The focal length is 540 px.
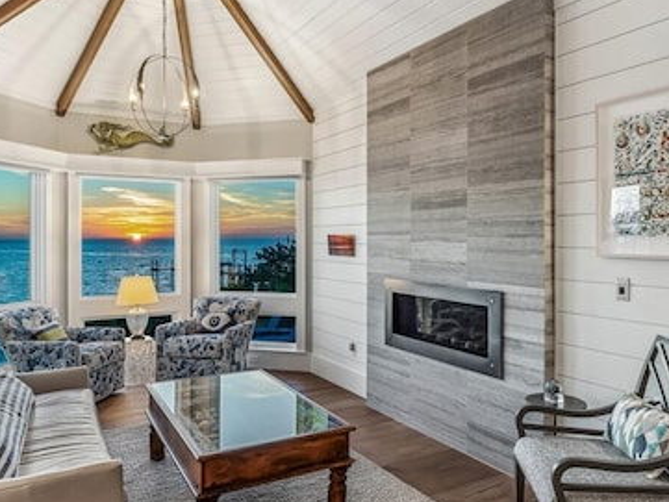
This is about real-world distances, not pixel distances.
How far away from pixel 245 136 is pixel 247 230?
1.10 metres

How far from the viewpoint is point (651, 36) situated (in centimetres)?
269

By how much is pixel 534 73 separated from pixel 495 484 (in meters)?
2.51

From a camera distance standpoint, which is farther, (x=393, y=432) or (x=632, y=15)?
(x=393, y=432)

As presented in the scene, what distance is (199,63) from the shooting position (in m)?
5.73

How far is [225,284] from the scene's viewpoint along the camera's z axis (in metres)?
6.43

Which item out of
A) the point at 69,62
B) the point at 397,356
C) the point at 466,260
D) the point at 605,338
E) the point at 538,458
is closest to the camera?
the point at 538,458

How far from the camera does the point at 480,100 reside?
361cm

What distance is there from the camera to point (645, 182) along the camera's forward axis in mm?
2729

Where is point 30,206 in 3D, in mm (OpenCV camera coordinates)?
(-3180, -471, 5717)

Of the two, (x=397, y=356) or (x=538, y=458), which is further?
(x=397, y=356)

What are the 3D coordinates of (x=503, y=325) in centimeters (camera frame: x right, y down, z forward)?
(109, 48, 346)

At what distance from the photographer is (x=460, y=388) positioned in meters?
3.80

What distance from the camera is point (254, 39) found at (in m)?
5.14

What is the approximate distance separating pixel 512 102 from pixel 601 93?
0.56 metres

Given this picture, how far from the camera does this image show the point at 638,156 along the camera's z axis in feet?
9.05

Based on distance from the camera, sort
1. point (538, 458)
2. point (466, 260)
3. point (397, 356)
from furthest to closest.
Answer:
point (397, 356), point (466, 260), point (538, 458)

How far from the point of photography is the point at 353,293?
531 cm

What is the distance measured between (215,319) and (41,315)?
154cm

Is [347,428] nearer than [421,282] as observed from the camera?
Yes

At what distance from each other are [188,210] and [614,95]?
4.73 meters

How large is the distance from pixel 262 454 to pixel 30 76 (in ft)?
15.0

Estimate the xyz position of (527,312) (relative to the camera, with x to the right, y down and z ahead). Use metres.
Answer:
(1.19, 0.37, 3.30)
